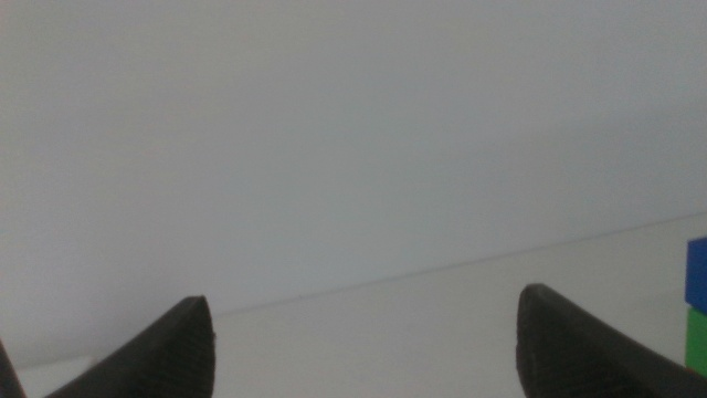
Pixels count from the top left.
Input: What would it take, sideways and vertically, for the arm to point at the green cube? Use centimeters.
Output: 23.9 centimetres right and 15.3 centimetres down
Input: Teleop check — nudging the hand 13 centimetres forward, would it still be short of the green cube? Reply YES or NO.
Output: YES
